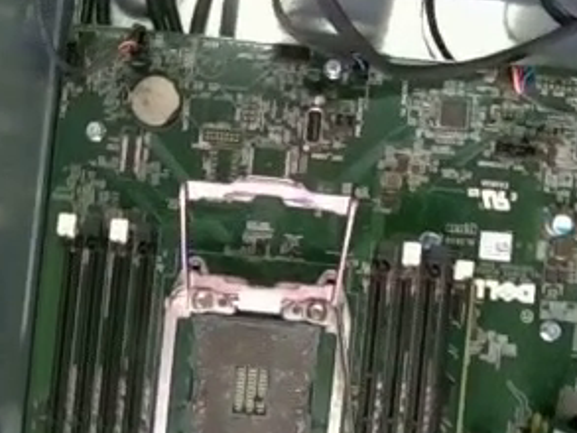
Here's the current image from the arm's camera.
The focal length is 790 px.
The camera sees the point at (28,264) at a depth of 12.2 inches.
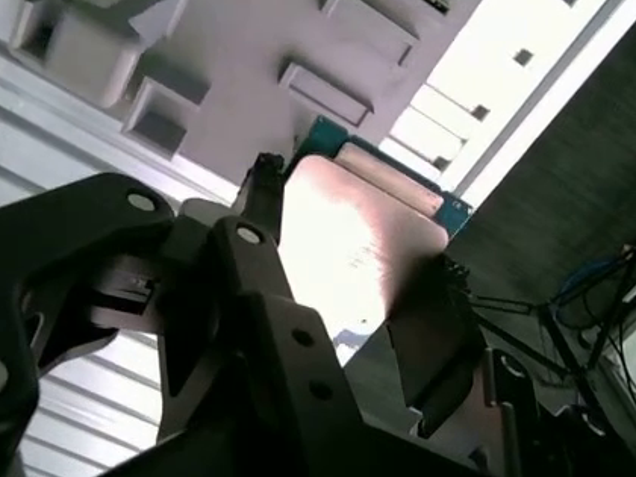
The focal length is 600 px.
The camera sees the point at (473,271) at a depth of 56.3 inches.
